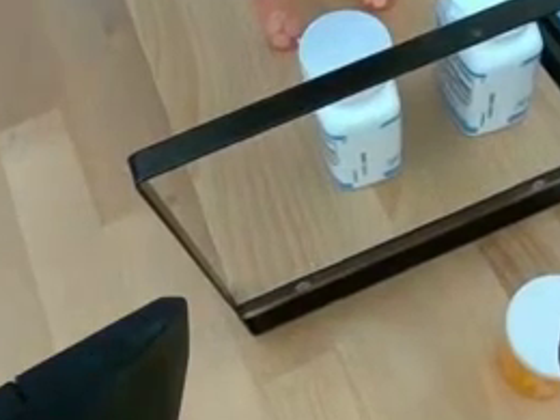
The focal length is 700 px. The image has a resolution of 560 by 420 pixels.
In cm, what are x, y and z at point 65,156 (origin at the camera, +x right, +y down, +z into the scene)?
(-13.7, -3.5, 45.5)

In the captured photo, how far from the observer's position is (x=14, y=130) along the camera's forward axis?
0.472m

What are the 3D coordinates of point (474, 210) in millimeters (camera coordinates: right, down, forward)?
(99, 0, 348)

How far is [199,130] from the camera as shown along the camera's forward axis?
22.5 centimetres

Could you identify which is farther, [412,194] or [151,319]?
[412,194]

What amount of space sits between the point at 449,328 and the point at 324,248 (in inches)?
3.21

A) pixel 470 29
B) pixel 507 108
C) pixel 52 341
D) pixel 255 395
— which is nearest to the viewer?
pixel 470 29

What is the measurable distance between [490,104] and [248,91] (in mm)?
136

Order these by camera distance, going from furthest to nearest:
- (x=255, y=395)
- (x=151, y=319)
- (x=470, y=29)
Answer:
1. (x=255, y=395)
2. (x=470, y=29)
3. (x=151, y=319)

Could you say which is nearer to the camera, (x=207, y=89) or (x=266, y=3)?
(x=266, y=3)

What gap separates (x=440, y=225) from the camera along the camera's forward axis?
347mm

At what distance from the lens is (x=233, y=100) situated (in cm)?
39.6

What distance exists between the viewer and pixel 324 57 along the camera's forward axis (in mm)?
294

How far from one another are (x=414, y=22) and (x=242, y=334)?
201mm

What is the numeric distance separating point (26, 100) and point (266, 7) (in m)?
0.201

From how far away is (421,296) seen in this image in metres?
0.373

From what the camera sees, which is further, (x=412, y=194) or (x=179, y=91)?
(x=179, y=91)

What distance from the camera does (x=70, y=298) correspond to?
0.409 m

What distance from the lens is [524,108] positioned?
349mm

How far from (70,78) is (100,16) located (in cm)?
5.5

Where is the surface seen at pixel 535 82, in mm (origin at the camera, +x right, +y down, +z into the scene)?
(125, -62, 334)

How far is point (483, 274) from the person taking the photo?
372mm
